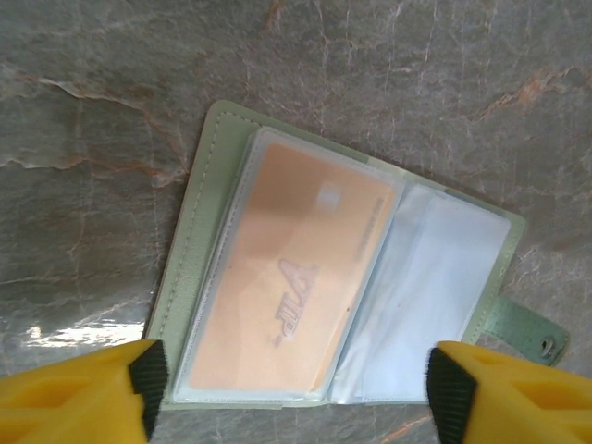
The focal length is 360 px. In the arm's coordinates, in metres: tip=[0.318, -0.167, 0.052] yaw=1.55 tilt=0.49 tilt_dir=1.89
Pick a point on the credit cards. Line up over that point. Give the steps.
Credit cards: at (286, 287)
Spot straight below the gripper: (250, 298)
Error right in the image ≈ 0.013 m
Error up in the image ≈ 0.001 m
Image right, in the arm's axes = (cos(yaw), sin(yaw)) = (cos(1.55), sin(1.55)) = (0.021, 1.000)
Image up, in the arm's axes = (-sin(yaw), cos(yaw)) = (-1.000, 0.021)
Move = error right × image right + error up × image up = 0.013 × (0.021, 1.000) + 0.001 × (-1.000, 0.021) = (-0.001, 0.013) m
New position = tip + move = (0.318, -0.167) + (-0.001, 0.013) = (0.317, -0.154) m
Distance to move = √((-0.001)² + 0.013²) = 0.013 m
Lined up already (within 0.02 m)? 0.013 < 0.02, so yes
